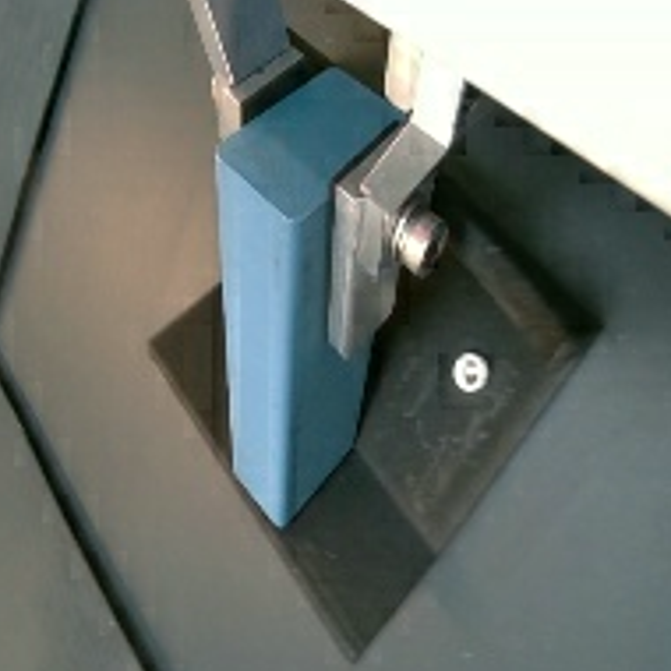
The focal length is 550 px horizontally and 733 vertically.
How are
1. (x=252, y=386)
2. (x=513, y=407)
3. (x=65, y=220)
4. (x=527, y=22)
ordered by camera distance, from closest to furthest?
(x=527, y=22), (x=252, y=386), (x=513, y=407), (x=65, y=220)

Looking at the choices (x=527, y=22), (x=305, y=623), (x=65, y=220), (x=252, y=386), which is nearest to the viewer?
(x=527, y=22)

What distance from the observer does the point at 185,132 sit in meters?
0.252

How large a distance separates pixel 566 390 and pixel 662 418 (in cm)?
2.6

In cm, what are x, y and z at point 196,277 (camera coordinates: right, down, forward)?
(-6.4, -2.0, 25.1)

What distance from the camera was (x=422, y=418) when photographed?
19.4cm

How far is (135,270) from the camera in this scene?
0.885 feet

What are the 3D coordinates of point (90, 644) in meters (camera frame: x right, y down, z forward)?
(-0.126, 0.119, 0.265)

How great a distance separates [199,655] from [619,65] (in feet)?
0.838

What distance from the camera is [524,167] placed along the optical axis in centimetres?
18.4

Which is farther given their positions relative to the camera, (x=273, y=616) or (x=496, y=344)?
(x=273, y=616)

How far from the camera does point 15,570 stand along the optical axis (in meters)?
0.277

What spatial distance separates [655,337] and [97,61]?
0.868 feet

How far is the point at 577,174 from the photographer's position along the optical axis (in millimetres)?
177

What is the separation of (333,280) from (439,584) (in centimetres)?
10.8

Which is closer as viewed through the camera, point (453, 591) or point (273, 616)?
point (453, 591)

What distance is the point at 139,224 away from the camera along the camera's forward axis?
0.268m

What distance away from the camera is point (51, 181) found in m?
0.301

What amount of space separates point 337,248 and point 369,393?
0.270ft

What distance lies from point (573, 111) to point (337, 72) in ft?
0.274

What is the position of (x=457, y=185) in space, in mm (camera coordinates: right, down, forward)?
(41, -38, 194)

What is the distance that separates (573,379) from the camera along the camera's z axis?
0.583 feet

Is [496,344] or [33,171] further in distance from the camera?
[33,171]
